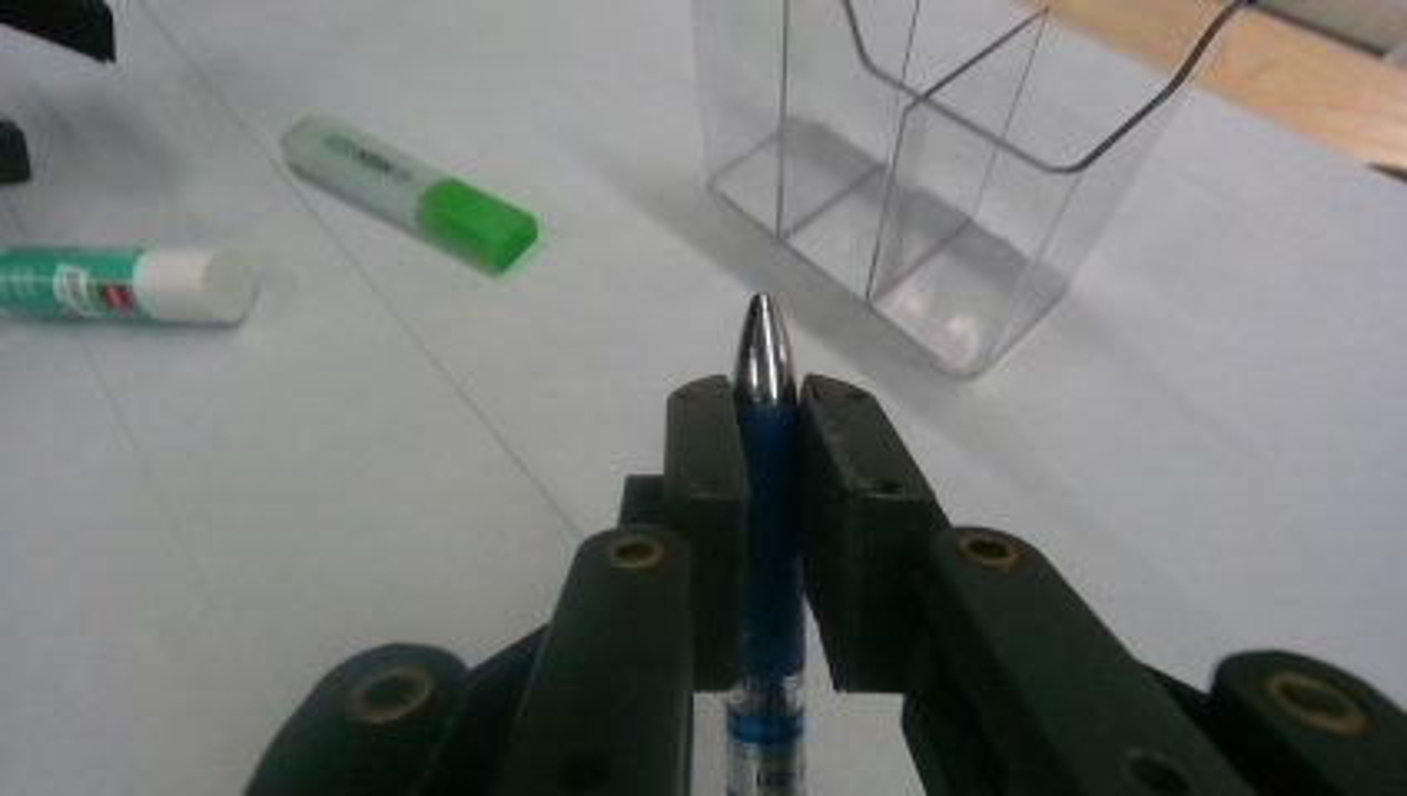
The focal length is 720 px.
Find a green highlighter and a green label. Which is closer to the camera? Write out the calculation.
Green highlighter: pixel (353, 164), depth ≈ 27.9 cm
Green label: pixel (71, 283), depth ≈ 24.3 cm
Depths: 24.3 < 27.9
Closer: green label
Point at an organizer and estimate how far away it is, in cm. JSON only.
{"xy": [930, 131], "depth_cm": 17.1}
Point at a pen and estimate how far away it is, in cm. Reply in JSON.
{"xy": [768, 694], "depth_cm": 10.2}
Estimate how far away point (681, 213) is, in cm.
27.3
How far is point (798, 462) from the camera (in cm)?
9.9
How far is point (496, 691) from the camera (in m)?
0.06
